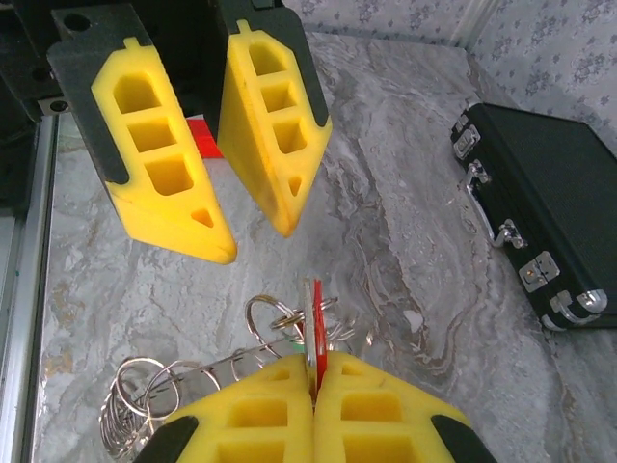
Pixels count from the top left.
[request] How far into the scene is the red-headed key located at (314, 326), counting from the camera?
[reply] 0.09 m
[request] Tell me if the spot at pixel (84, 29) is beyond 0.05 m from the camera.
[reply] Yes
[request] Which lies at the greater depth: the spot at pixel (204, 253) or the spot at pixel (576, 286)?
[reply] The spot at pixel (576, 286)
[request] From the camera, how far is the spot at pixel (471, 183)?
[reply] 0.47 m
